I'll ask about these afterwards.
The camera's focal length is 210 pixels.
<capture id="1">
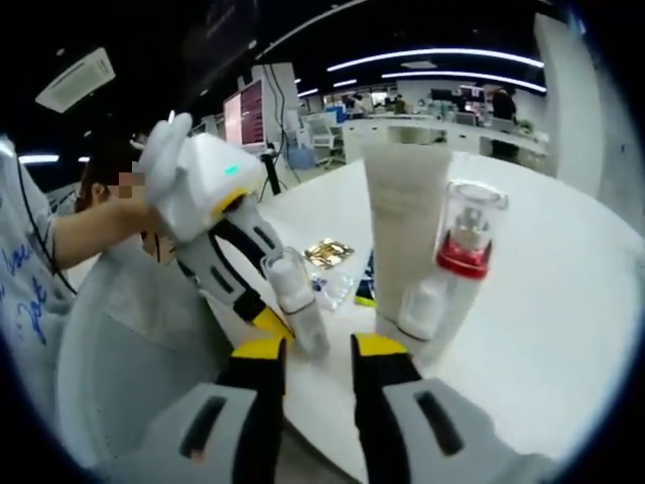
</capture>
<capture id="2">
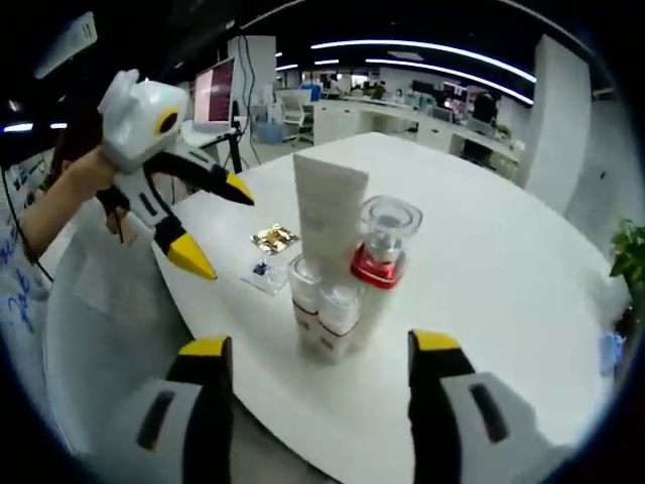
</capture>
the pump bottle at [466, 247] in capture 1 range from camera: 10.3 cm
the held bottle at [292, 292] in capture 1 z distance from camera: 14.0 cm
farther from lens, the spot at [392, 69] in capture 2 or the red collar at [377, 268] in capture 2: the spot at [392, 69] in capture 2
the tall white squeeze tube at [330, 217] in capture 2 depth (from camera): 14.6 cm
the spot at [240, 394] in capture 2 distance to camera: 17.0 cm
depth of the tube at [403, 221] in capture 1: 12.8 cm
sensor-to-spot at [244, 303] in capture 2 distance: 26.4 cm
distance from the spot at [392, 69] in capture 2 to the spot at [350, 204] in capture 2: 571.8 cm
